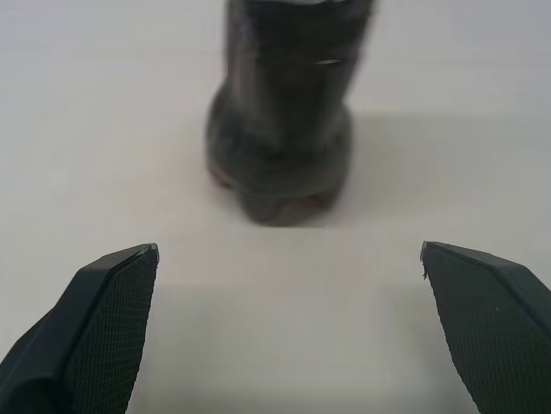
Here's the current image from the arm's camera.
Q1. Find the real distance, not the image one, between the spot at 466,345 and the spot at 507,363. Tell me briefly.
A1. Best guess: 1.3 centimetres.

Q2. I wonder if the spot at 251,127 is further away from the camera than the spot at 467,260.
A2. yep

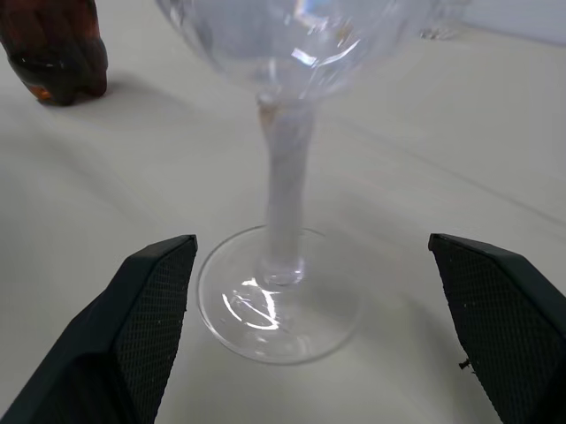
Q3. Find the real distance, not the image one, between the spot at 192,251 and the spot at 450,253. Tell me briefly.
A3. Best guess: 7.0 centimetres.

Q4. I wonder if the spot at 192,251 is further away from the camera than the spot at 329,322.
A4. nope

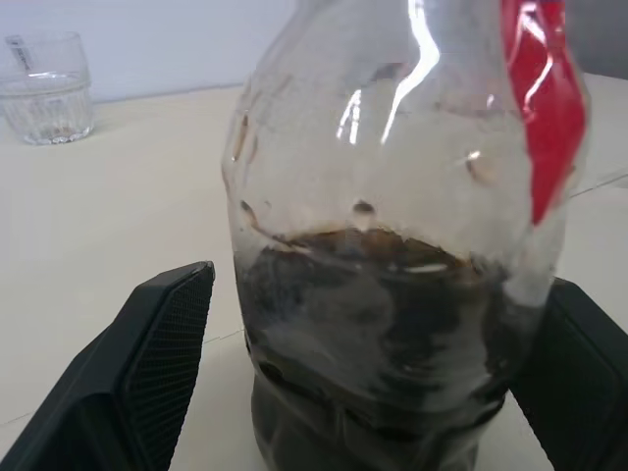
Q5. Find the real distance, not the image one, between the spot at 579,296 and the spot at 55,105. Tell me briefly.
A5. Best guess: 41.6 centimetres.

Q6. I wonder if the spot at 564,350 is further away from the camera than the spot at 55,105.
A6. nope

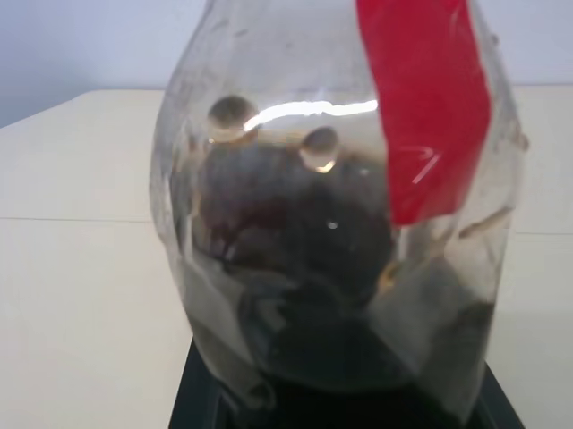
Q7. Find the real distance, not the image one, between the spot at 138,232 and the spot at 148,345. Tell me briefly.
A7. Best guess: 10.6 centimetres.

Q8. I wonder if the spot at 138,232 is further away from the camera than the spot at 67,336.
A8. yep

